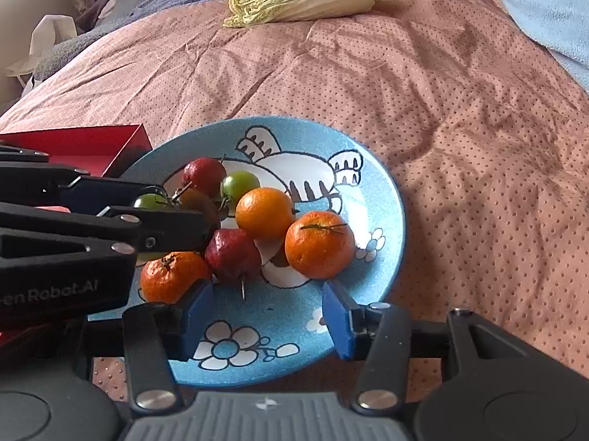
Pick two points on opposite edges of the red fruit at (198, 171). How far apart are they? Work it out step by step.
True size ≈ 2.7 cm
Edge pixels: (185, 166), (220, 181)
Size in the image = √((220 − 185)² + (181 − 166)²) = 38 px
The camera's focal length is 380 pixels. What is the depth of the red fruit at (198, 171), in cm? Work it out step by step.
Depth = focal length × true size ÷ size in the image = 380 × 2.7 ÷ 38 = 27.0 cm
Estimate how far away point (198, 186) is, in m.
0.253
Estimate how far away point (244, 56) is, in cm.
41.5
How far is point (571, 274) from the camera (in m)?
0.160
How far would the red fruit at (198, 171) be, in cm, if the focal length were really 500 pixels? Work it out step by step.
Depth = focal length × true size ÷ size in the image = 500 × 2.7 ÷ 38 = 35.5 cm
